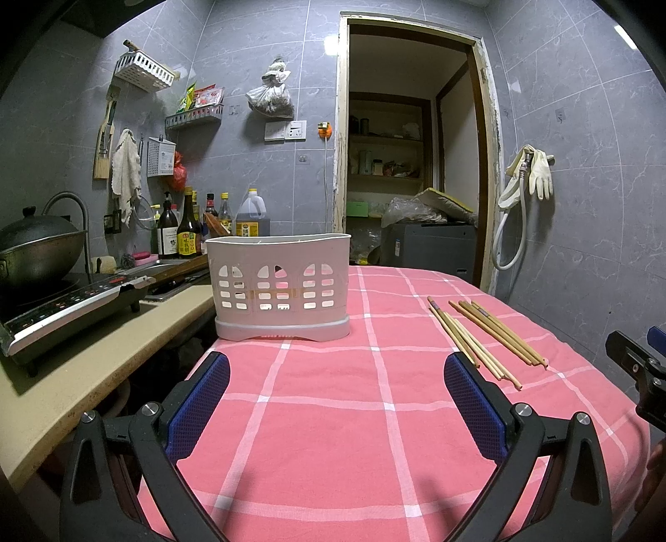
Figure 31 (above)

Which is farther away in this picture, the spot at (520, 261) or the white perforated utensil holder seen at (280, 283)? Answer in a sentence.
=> Of the two, the spot at (520, 261) and the white perforated utensil holder seen at (280, 283), the farther is the spot at (520, 261).
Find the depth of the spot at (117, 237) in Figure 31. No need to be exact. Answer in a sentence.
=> The distance from the camera to the spot at (117, 237) in Figure 31 is 25 in.
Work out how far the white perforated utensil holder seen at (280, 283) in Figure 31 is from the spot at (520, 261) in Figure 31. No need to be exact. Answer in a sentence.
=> The segment joining the white perforated utensil holder seen at (280, 283) in Figure 31 and the spot at (520, 261) in Figure 31 has a length of 44 in.
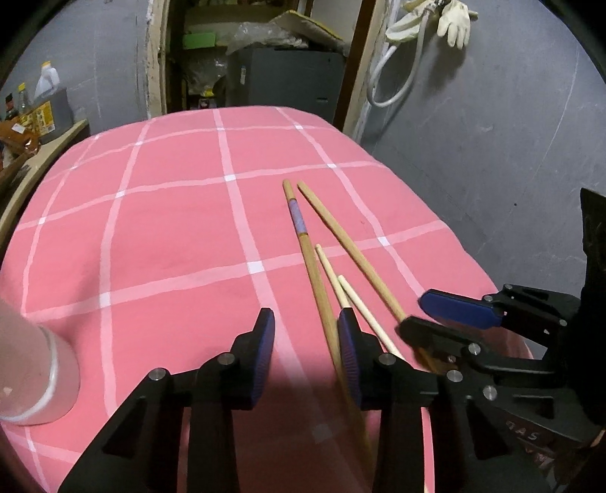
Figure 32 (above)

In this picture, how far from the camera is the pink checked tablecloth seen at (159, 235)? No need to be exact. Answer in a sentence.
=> The pink checked tablecloth seen at (159, 235) lies at roughly 6 in from the camera.
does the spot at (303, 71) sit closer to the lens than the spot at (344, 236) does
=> No
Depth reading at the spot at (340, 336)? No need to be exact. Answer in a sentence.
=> The estimated depth of the spot at (340, 336) from the camera is 5 in.
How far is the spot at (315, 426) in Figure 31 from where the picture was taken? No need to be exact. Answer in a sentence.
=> Seen from the camera, the spot at (315, 426) in Figure 31 lies at a depth of 7 in.
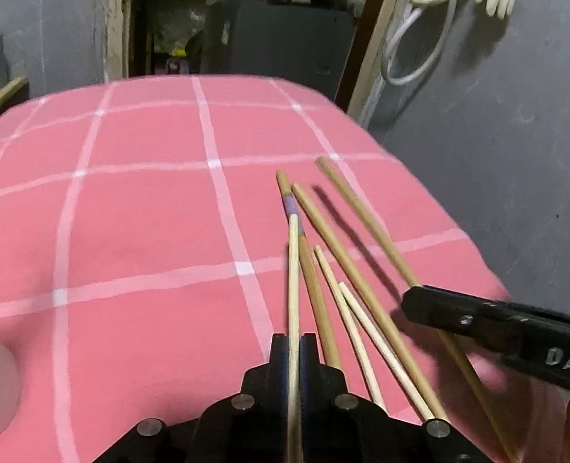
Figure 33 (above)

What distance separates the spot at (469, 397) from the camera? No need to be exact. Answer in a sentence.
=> From the viewpoint of this photo, the spot at (469, 397) is 5 in away.
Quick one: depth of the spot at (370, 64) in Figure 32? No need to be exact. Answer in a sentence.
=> From the lens, the spot at (370, 64) in Figure 32 is about 23 in away.
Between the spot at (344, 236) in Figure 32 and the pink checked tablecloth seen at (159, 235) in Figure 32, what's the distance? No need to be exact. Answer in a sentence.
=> The straight-line distance between the spot at (344, 236) in Figure 32 and the pink checked tablecloth seen at (159, 235) in Figure 32 is 5 in.
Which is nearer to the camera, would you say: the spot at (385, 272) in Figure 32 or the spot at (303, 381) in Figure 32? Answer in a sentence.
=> Of the two, the spot at (385, 272) in Figure 32 and the spot at (303, 381) in Figure 32, the one nearest the camera is the spot at (303, 381) in Figure 32.
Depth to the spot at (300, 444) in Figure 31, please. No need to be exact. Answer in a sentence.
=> The depth of the spot at (300, 444) in Figure 31 is 6 in.
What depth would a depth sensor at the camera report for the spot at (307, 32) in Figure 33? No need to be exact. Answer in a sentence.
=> In camera coordinates, the spot at (307, 32) in Figure 33 has a depth of 38 in.
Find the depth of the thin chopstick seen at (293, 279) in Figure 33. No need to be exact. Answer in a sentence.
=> The distance from the camera to the thin chopstick seen at (293, 279) in Figure 33 is 6 in.
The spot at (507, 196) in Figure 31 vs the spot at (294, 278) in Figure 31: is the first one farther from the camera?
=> Yes
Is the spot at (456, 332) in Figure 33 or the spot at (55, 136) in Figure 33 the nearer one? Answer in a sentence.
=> Between the spot at (55, 136) in Figure 33 and the spot at (456, 332) in Figure 33, the nearer to the camera turns out to be the spot at (456, 332) in Figure 33.
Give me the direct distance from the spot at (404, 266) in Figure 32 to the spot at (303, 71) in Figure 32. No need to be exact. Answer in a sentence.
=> The spot at (303, 71) in Figure 32 lies at a distance from the spot at (404, 266) in Figure 32 of about 44 in.
